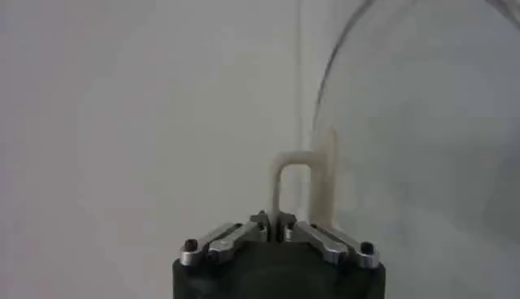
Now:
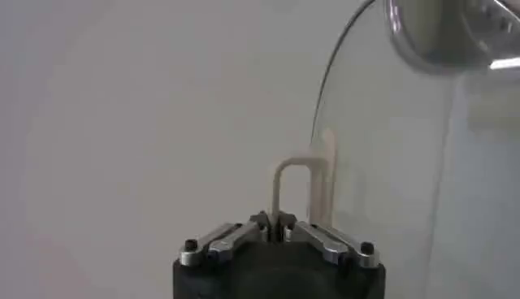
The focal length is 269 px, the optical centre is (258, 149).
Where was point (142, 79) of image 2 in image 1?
out of view
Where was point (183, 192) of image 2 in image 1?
[40, 137]
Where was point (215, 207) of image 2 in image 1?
[79, 151]
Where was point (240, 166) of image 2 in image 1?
[103, 104]
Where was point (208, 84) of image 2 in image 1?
[57, 16]
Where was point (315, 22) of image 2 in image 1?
out of view
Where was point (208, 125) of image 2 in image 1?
[62, 60]
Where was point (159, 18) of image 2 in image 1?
out of view
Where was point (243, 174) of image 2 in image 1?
[106, 112]
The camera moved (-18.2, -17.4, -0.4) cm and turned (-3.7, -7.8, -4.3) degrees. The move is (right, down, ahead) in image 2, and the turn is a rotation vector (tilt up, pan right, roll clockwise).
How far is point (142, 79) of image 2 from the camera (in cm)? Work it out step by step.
Same point in image 1: out of view, so can't triangulate
Estimated depth ≈ 51.3 cm
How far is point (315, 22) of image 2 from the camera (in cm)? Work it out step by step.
Same point in image 1: out of view, so can't triangulate
Estimated depth ≈ 48.6 cm
